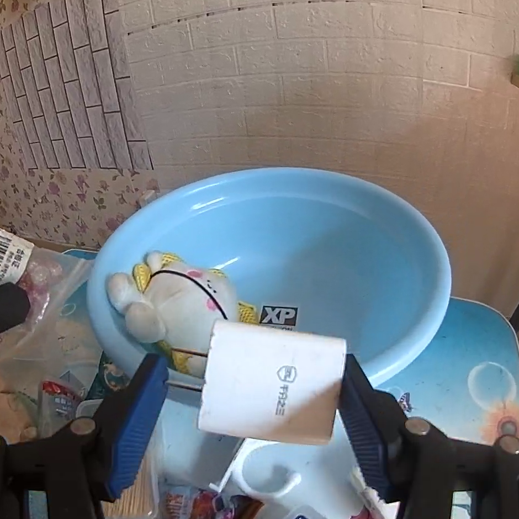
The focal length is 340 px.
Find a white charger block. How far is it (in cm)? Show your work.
Position in the image: (274, 390)
Edges: (204, 374), (339, 395)
Span in the image = √((339 - 204)² + (395 - 374)²) = 137 px
Real span ≈ 4.3 cm
Distance = focal length × real span / span in the image = 340 × 4.3 / 137 = 10.7 cm
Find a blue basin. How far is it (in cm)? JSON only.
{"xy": [343, 252], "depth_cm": 31.1}
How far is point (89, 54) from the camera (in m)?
0.715
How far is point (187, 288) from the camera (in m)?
0.242
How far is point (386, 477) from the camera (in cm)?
6.3
